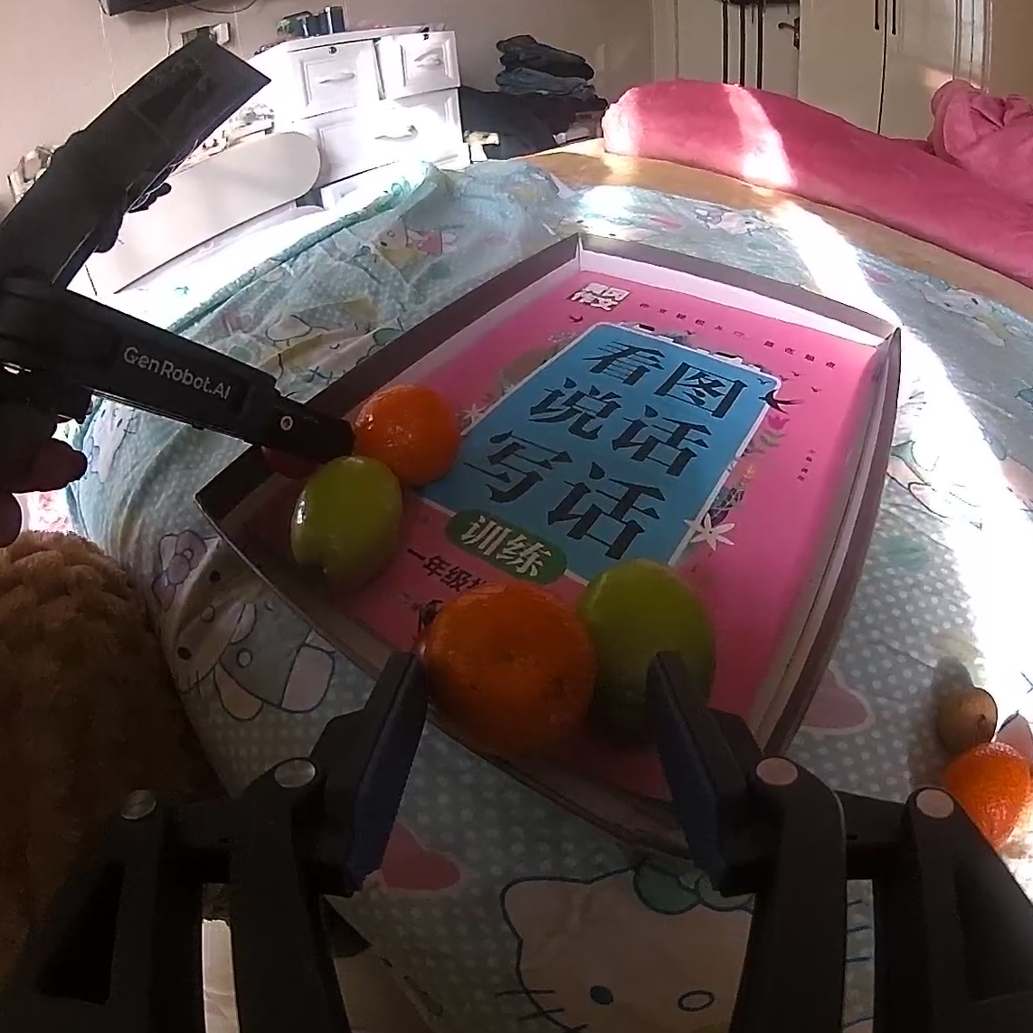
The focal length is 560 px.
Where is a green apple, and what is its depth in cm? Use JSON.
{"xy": [347, 511], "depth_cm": 17.7}
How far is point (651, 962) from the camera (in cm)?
11.6
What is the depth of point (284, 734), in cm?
17.5
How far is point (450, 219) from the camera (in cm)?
47.3
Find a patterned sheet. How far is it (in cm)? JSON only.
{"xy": [1016, 470], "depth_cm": 23.2}
